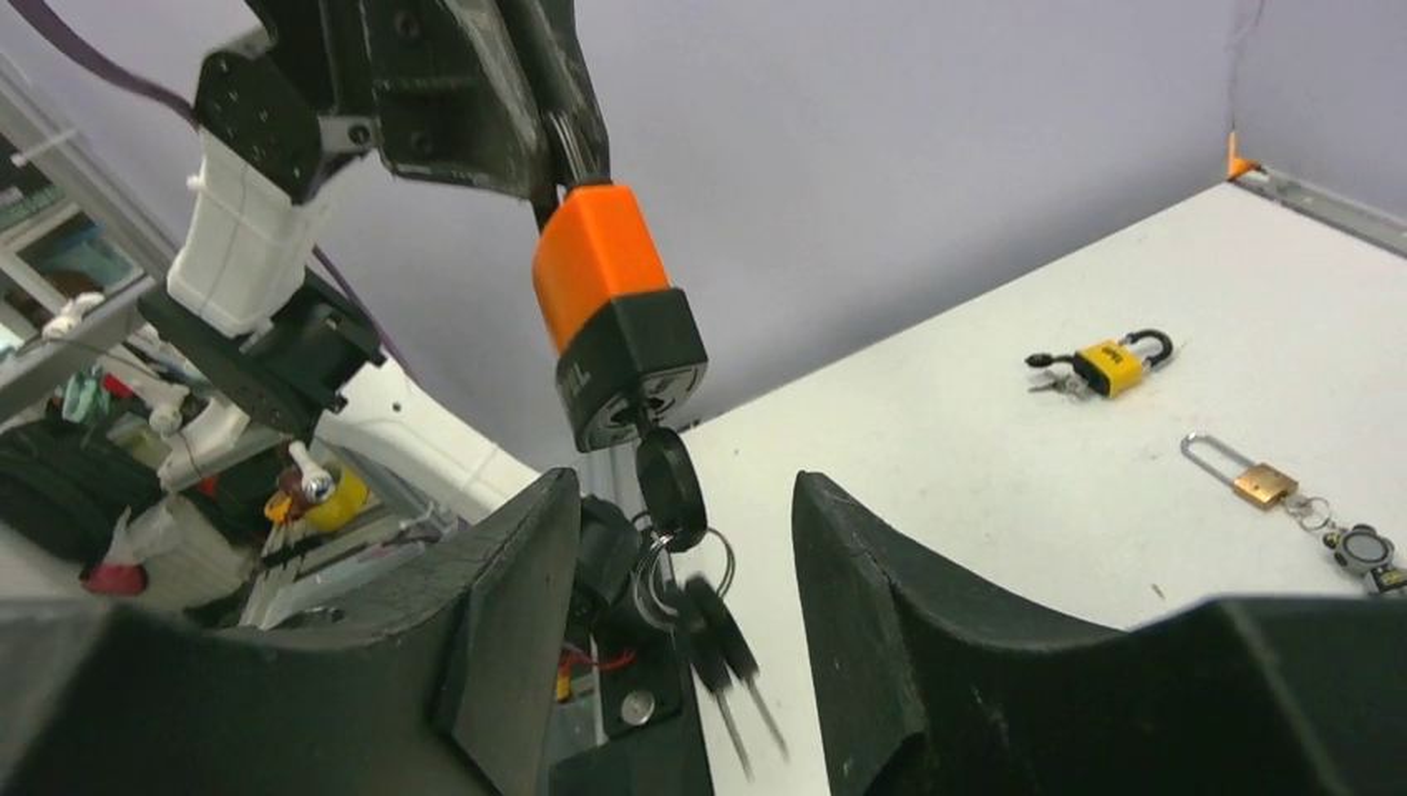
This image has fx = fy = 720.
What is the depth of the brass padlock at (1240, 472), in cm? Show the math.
Physical size ≈ 8.0 cm
Edge pixels: (1185, 439), (1283, 498)
Size in the image = √((1283 − 1185)² + (498 − 439)²) = 114 px
Distance from the camera = focal length × physical size ÷ size in the image = 720 × 8.0 ÷ 114 = 50.5 cm
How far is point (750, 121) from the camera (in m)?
0.701
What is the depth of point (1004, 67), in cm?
71.3
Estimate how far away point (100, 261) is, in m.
2.485
